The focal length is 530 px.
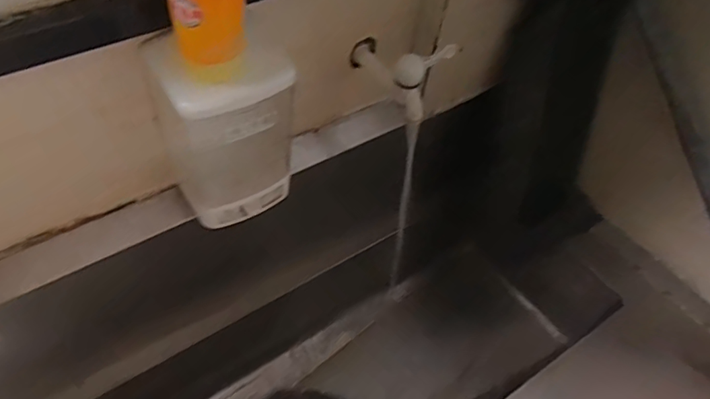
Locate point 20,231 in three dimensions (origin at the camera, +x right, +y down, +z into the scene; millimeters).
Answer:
(-346, 33, 524)

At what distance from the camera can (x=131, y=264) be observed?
36.04 inches

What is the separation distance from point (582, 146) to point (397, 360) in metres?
0.495

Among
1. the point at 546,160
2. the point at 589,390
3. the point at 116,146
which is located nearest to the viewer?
the point at 116,146

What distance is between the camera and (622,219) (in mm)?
918

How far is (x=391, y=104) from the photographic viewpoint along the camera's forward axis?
0.714m

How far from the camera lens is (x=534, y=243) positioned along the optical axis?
3.273 feet

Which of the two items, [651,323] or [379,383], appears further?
[379,383]

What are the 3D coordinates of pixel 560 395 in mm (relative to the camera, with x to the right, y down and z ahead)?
(298, 285, 785)

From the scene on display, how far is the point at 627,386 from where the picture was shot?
79.8 cm

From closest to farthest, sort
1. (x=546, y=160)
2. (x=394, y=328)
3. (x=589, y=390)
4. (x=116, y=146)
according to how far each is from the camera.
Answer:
1. (x=116, y=146)
2. (x=589, y=390)
3. (x=546, y=160)
4. (x=394, y=328)

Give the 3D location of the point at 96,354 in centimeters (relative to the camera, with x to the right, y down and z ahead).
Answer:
(-46.2, 27.6, 91.0)

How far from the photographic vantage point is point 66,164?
0.521 metres

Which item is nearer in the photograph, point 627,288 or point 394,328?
point 627,288

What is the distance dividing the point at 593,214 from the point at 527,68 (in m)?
0.314

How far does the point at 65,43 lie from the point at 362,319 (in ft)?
2.463

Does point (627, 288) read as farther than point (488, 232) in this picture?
No

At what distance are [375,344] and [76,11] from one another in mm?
778

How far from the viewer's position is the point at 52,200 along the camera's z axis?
53.2 centimetres

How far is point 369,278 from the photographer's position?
3.064 ft

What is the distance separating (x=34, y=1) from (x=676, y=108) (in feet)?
2.441

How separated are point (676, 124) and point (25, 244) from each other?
82.0 cm

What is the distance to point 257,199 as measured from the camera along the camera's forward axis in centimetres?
58.0
